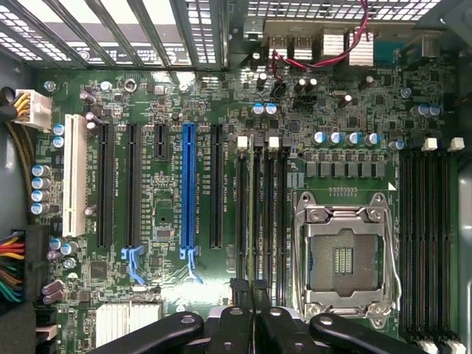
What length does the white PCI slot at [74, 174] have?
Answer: 86 mm end to end.
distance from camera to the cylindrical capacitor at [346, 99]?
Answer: Estimated at 211 mm.
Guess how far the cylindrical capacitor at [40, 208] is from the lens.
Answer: I'd say 205 mm.
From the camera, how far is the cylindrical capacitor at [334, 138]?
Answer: Estimated at 215 mm.
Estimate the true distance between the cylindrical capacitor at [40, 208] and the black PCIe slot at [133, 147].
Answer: I'd say 78 mm.
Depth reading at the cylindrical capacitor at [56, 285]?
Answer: 210 mm from the camera.
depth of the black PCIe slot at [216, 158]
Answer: About 216 mm.
